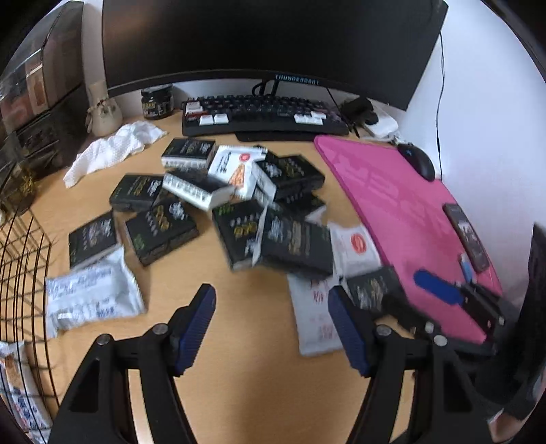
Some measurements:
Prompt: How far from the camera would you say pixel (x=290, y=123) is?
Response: 325 mm

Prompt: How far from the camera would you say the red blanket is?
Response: I can't see the red blanket here.

